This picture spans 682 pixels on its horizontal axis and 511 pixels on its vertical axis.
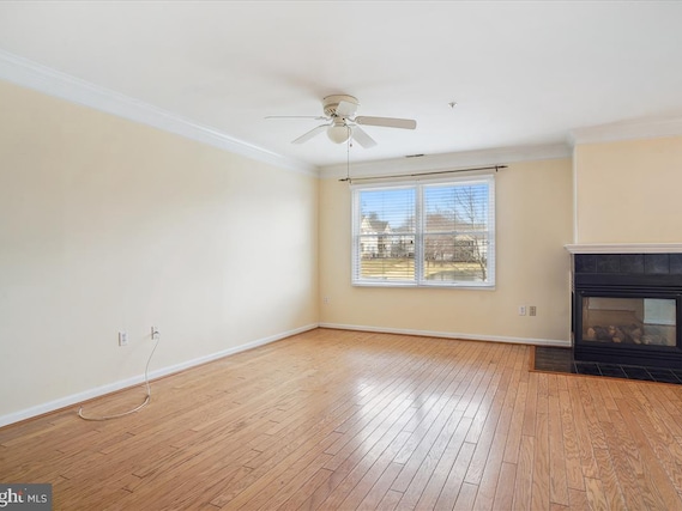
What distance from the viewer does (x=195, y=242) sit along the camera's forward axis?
167 inches

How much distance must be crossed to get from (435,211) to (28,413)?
4.83 m

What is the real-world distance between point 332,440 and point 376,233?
3874 millimetres

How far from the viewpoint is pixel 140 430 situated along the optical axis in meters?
2.73

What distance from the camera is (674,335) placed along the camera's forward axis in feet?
13.2

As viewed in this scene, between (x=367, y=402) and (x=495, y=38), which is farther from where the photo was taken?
(x=367, y=402)

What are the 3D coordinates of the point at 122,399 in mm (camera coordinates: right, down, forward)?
(-1788, 1182, 3325)

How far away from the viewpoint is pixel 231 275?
15.5 feet

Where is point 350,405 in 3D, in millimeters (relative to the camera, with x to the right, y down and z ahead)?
(77, 1170, 3108)

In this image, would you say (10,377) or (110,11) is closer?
(110,11)

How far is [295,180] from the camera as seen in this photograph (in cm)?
585

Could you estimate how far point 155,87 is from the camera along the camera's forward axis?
3.29 meters

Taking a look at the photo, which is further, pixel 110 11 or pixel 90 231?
pixel 90 231

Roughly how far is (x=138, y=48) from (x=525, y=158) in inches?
174

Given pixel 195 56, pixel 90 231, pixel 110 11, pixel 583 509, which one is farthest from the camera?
pixel 90 231

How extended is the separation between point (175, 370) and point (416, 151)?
389 cm

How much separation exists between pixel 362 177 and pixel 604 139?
3.11 meters

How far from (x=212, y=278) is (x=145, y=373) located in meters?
1.18

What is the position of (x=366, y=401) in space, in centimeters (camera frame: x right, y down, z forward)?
(20, 117, 318)

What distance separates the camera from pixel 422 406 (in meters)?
3.07

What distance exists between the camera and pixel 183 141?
13.5 feet

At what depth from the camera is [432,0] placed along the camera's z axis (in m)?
2.13

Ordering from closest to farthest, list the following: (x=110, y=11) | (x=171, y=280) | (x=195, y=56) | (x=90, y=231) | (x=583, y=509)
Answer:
1. (x=583, y=509)
2. (x=110, y=11)
3. (x=195, y=56)
4. (x=90, y=231)
5. (x=171, y=280)
